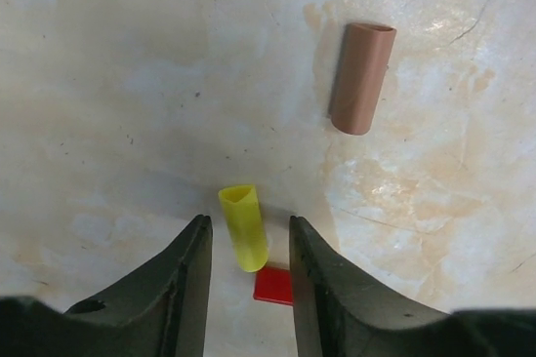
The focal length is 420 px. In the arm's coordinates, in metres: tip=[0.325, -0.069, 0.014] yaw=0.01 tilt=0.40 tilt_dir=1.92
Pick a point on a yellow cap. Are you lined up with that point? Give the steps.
Yellow cap: at (238, 196)
Going straight down, the gripper lands at: (249, 229)
Error right in the image ≈ -0.004 m
Error up in the image ≈ 0.013 m
Image right, in the arm's axes = (cos(yaw), sin(yaw)) = (cos(0.01), sin(0.01)) = (1.000, 0.010)
Image up, in the arm's axes = (-sin(yaw), cos(yaw)) = (-0.010, 1.000)
Move = error right · image right + error up · image up = -0.004 · (1.000, 0.010) + 0.013 · (-0.010, 1.000) = (-0.004, 0.013) m
New position = tip + move = (0.325, -0.069) + (-0.004, 0.013) = (0.321, -0.056) m
Distance to move = √((-0.004)² + 0.013²) = 0.014 m
Lined up (within 0.02 m)? 0.014 < 0.02, so yes
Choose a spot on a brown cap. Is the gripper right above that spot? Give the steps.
Brown cap: at (368, 38)
Going straight down, the gripper lands at: (249, 229)
Error right in the image ≈ 0.032 m
Error up in the image ≈ 0.067 m
Image right, in the arm's axes = (cos(yaw), sin(yaw)) = (cos(0.01), sin(0.01)) = (1.000, 0.010)
Image up, in the arm's axes = (-sin(yaw), cos(yaw)) = (-0.010, 1.000)
Move = error right · image right + error up · image up = 0.032 · (1.000, 0.010) + 0.067 · (-0.010, 1.000) = (0.031, 0.067) m
New position = tip + move = (0.325, -0.069) + (0.031, 0.067) = (0.356, -0.002) m
Distance to move = √(0.031² + 0.067²) = 0.074 m
Lined up (within 0.02 m)? 0.074 ≥ 0.02, so no
